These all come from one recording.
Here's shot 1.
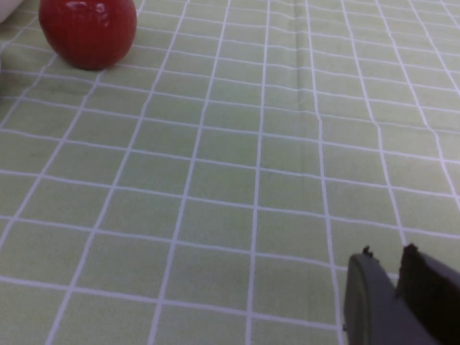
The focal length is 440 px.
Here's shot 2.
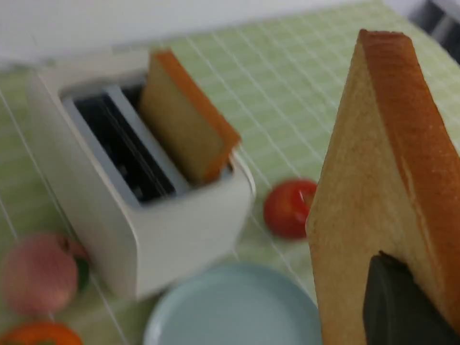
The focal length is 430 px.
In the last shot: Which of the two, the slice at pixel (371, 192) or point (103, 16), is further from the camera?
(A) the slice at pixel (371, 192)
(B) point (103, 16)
B
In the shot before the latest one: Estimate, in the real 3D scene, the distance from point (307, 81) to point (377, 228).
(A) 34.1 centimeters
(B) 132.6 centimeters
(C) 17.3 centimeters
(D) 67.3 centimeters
C
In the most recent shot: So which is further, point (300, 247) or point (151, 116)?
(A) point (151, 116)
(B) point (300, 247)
B
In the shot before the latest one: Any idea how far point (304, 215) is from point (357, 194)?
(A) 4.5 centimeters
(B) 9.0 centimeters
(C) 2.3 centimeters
A
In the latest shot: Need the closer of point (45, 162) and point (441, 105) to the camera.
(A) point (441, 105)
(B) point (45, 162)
B
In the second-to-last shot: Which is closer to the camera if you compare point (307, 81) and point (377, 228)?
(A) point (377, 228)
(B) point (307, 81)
A
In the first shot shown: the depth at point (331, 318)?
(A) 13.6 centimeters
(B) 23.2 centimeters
B
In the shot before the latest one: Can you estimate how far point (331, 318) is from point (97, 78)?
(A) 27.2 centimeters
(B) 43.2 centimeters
A
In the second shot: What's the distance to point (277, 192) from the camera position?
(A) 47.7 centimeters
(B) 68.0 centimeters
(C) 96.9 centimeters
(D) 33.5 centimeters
A
